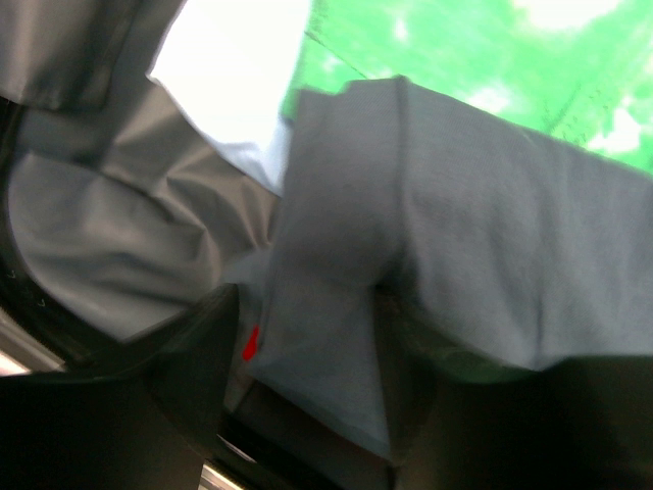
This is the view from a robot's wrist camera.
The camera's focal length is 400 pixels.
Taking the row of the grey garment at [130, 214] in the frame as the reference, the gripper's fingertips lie below it.
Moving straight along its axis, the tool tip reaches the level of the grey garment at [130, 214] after 94mm.
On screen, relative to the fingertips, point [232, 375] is lower.
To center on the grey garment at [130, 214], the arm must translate left.
